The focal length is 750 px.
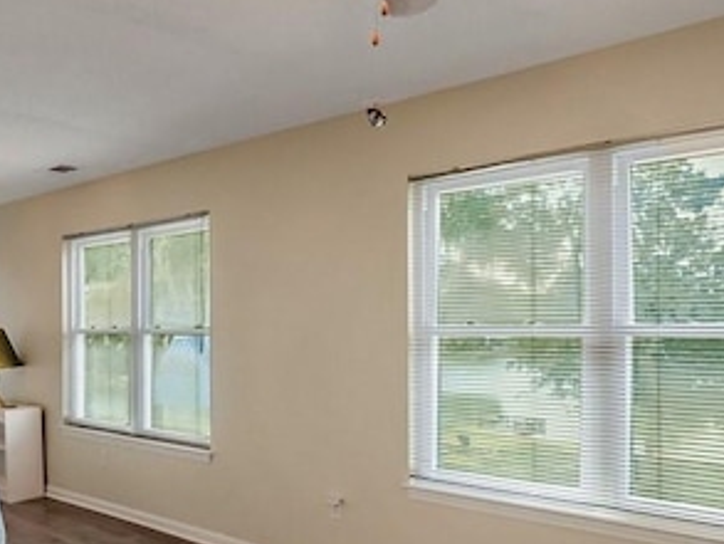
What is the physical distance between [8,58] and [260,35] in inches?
41.6

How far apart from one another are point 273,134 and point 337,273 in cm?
95

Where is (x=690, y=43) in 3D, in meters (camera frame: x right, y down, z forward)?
(1.21, -0.83, 2.99)

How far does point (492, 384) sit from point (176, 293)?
2462 millimetres

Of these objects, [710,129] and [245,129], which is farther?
[245,129]

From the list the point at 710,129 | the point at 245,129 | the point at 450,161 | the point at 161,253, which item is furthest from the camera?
the point at 161,253

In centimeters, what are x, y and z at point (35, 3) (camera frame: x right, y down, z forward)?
(-111, -90, 257)

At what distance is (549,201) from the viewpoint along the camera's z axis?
333cm

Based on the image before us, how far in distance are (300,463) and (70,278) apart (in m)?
2.78

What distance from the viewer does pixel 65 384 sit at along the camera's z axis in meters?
5.71

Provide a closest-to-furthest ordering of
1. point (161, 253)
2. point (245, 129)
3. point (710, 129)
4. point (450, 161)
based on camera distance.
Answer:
point (710, 129)
point (450, 161)
point (245, 129)
point (161, 253)

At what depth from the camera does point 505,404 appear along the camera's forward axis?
342 centimetres

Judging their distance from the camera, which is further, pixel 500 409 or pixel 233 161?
pixel 233 161

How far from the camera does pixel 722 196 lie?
2.92m

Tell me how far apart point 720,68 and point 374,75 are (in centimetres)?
135

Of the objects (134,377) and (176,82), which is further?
(134,377)

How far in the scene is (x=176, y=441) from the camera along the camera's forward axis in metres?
4.87

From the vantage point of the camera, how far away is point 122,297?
17.8 ft

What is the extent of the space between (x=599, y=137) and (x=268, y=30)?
1371 millimetres

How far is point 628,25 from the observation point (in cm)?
297

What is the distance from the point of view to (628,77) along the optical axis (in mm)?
3110

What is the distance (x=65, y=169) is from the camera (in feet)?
16.8

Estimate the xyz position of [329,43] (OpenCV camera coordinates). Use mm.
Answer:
(-137, -880, 3033)
